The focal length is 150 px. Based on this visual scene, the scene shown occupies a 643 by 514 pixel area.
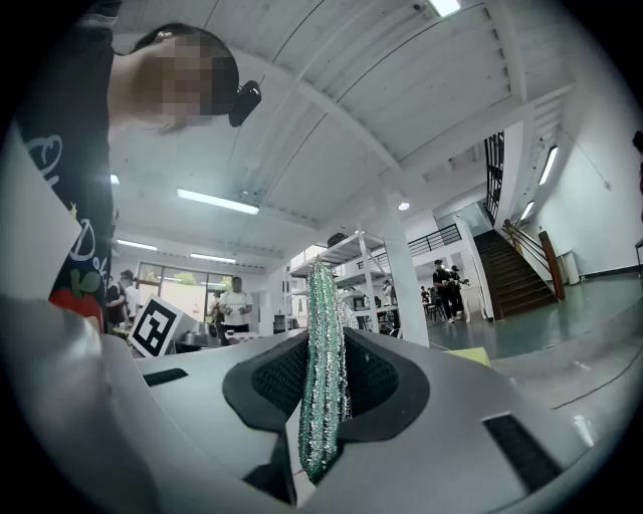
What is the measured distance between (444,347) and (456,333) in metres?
0.705

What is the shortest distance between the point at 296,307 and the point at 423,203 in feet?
24.001

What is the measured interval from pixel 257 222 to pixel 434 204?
704.9 centimetres

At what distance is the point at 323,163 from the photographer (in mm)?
1844

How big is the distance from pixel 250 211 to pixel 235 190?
0.460 m

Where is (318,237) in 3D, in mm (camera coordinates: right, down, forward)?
(-182, -399, 3322)

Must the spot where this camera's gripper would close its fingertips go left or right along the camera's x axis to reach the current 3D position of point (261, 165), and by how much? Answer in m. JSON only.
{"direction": "left", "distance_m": 0.856}

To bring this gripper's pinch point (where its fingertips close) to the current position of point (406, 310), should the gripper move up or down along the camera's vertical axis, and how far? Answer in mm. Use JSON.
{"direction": "down", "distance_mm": 561}

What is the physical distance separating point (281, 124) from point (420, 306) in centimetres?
252.8

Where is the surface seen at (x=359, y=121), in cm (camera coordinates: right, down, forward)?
(34.9, -146.8, 133.1)

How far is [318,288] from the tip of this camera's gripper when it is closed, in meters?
0.029

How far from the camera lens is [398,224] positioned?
184.5 cm

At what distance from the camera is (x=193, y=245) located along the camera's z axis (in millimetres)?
3171

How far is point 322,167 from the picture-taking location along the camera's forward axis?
1.906 m

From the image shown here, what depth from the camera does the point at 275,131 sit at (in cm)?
134.3

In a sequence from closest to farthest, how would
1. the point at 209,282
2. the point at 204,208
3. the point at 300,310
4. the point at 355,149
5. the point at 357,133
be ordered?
the point at 357,133, the point at 355,149, the point at 204,208, the point at 209,282, the point at 300,310

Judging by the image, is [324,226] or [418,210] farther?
[418,210]

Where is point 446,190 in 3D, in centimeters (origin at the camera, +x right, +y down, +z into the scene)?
(517.8, -284.0, 530.0)

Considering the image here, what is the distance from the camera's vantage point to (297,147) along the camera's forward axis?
1578 mm

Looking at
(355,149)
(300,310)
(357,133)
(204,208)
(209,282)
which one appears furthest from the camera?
(300,310)

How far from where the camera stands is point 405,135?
1454 mm

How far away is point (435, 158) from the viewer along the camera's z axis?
1463 millimetres

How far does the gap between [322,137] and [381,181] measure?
3.501 feet

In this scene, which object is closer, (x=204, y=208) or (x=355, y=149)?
(x=355, y=149)

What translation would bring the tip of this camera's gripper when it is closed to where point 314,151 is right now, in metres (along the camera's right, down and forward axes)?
(-0.145, -1.345, 1.552)

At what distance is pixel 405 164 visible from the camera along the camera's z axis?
1.755 metres

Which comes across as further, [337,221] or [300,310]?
[300,310]
